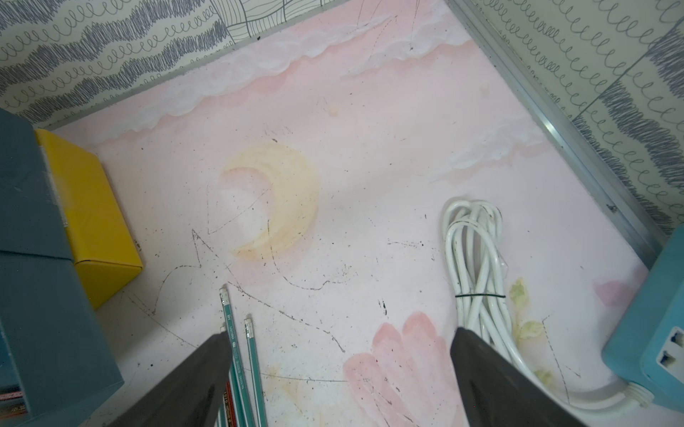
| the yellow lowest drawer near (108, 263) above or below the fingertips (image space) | above |
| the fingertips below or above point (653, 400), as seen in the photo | above |
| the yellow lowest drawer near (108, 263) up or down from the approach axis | down |
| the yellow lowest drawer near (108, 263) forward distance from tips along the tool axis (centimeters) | 14.3 |
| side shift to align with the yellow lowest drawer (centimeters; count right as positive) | -25.3 |
